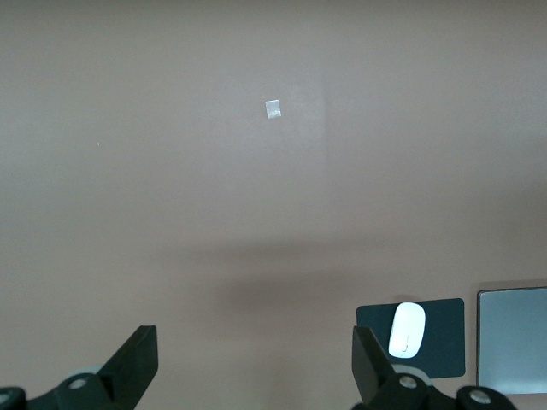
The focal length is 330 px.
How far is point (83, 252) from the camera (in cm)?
63.4
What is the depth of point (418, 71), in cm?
57.4
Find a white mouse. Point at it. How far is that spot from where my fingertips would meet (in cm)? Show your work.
Where the fingertips would meet: at (255, 333), depth: about 16.4 cm
White mouse: at (408, 320), depth: about 62.1 cm
Ahead = object depth - fingertip depth = 62.1 - 16.4 = 45.7 cm
Right of the fingertips: about 26.1 cm
Down from the fingertips: about 14.9 cm
Straight-line distance = sqrt(ahead^2 + right^2 + down^2) = sqrt(45.7^2 + 26.1^2 + 14.9^2) = 54.7 cm
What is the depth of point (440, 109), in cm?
58.3
